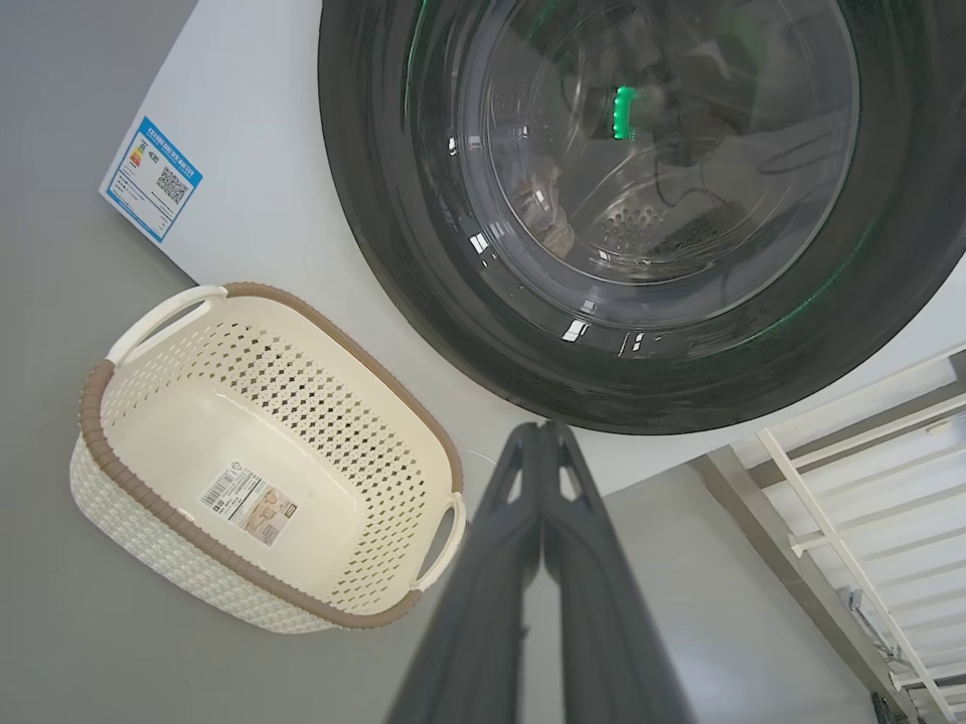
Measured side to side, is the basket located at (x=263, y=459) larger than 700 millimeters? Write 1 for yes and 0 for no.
0

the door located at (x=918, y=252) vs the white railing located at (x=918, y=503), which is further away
It's the white railing.

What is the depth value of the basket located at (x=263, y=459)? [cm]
Roughly 47.4 centimeters from the viewpoint.

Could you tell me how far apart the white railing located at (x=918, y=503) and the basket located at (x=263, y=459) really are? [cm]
They're about 179.5 centimeters apart.

